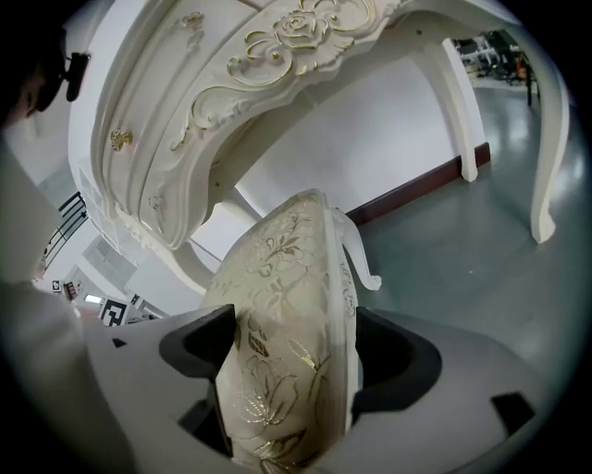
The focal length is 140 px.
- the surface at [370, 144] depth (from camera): 42 cm
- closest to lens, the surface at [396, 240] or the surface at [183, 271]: the surface at [183, 271]
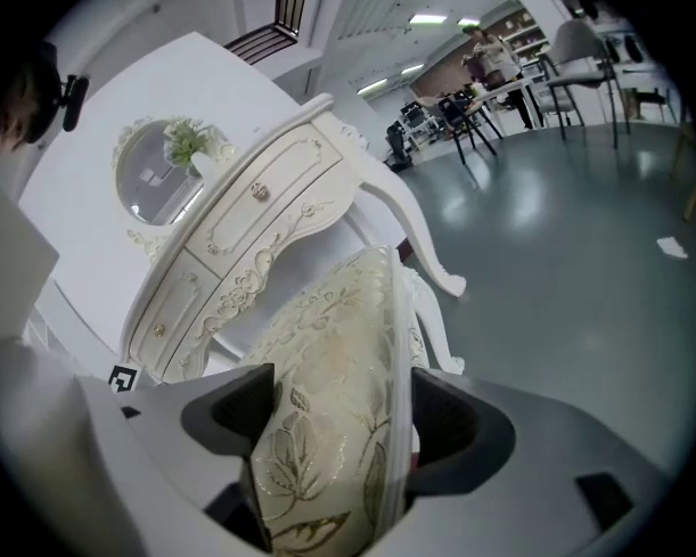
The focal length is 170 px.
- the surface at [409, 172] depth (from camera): 257 cm
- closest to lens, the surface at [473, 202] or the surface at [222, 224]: the surface at [222, 224]
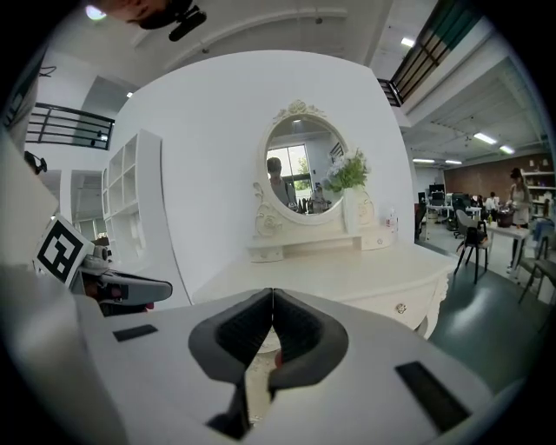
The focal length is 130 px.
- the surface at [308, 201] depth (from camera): 70 cm
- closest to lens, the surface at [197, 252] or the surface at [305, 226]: the surface at [305, 226]
